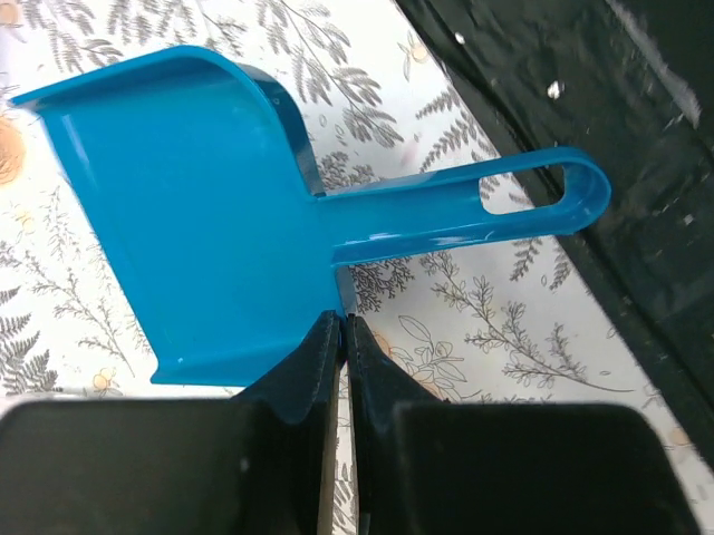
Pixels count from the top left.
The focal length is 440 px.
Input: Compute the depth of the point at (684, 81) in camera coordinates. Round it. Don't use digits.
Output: Eight inches.
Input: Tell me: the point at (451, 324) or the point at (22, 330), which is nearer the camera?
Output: The point at (451, 324).
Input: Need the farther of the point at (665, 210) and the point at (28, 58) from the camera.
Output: The point at (28, 58).
